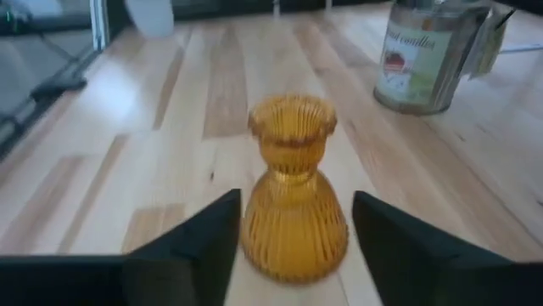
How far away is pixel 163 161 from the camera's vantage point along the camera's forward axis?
0.770ft

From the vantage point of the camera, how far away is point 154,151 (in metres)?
0.245

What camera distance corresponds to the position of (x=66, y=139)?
0.267 meters

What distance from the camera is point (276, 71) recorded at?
35.5 centimetres

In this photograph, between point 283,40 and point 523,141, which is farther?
point 283,40

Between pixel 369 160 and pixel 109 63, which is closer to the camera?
pixel 369 160

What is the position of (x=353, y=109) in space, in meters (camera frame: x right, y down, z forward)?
(0.081, -0.047, 0.279)

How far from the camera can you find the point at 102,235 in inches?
7.17

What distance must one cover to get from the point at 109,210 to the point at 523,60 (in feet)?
1.560

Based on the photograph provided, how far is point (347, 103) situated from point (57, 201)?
10.59 inches

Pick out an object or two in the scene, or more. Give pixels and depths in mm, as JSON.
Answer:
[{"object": "holder", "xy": [293, 200], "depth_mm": 130}]

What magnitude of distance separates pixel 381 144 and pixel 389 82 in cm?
7.3

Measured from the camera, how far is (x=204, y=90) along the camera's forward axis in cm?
32.7

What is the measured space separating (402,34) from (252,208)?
20.0 centimetres

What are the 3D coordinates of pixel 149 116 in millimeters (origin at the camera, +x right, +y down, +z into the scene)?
(-130, -41, 290)

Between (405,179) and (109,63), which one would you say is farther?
(109,63)

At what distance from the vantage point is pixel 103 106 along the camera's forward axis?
312mm

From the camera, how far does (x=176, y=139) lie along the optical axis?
25.7 centimetres
